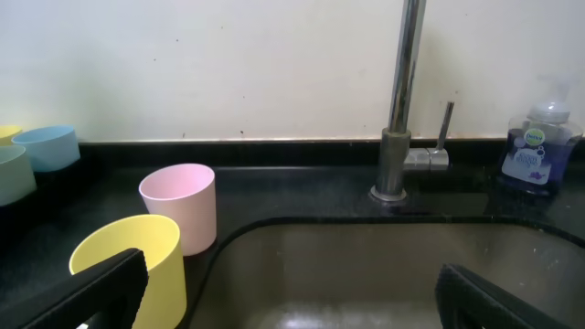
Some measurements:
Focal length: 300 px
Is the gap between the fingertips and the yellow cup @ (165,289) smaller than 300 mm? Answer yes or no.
Yes.
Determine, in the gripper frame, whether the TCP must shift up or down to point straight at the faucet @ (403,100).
Down.
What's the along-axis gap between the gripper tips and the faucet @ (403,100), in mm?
312 mm.
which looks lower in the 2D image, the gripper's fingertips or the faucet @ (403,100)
The gripper's fingertips.
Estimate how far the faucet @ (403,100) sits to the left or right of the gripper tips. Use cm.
14.0 cm right.
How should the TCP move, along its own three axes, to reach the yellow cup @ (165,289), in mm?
97 mm left / 116 mm down / 81 mm forward.
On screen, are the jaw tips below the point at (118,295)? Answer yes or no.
No.
